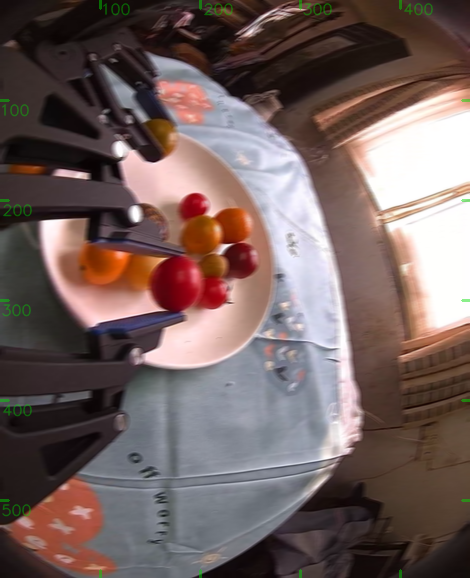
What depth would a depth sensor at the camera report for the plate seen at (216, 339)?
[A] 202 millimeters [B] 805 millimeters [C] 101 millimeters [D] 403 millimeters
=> A
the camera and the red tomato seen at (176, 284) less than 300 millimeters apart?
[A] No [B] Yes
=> B
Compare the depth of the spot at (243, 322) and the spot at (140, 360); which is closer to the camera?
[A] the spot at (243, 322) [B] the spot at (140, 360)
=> B
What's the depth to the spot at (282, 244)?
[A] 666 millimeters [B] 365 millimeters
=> B
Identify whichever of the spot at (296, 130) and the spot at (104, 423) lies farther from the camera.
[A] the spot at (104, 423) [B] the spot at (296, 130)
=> B
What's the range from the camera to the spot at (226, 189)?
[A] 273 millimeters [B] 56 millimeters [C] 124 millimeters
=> A
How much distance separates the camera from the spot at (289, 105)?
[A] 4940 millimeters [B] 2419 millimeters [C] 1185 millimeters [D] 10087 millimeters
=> C
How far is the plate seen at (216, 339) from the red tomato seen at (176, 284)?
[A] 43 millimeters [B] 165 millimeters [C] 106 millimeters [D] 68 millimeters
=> C
